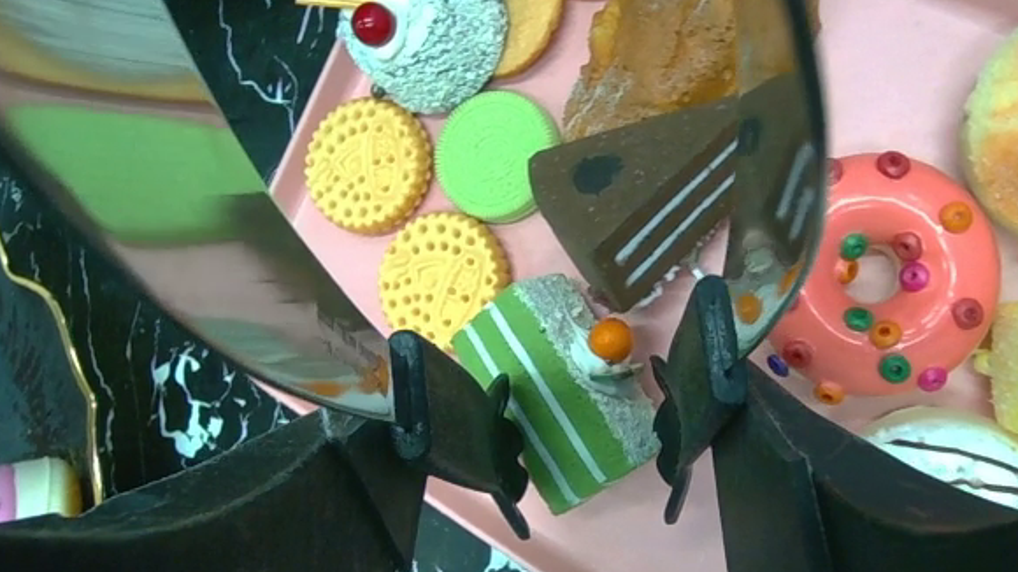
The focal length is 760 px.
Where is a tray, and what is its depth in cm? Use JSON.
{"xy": [927, 14], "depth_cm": 22.5}
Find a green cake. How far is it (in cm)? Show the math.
Location: (585, 416)
Endpoints: (498, 295), (616, 480)
Size in pixels = √((616 - 498)² + (480 - 295)²) = 219 px
Physical size ≈ 5.9 cm
Distance from the camera = focal length × physical size / size in pixels = 760 × 5.9 / 219 = 20.5 cm
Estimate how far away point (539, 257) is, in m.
0.256
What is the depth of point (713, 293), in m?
0.118
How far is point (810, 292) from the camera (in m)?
0.204
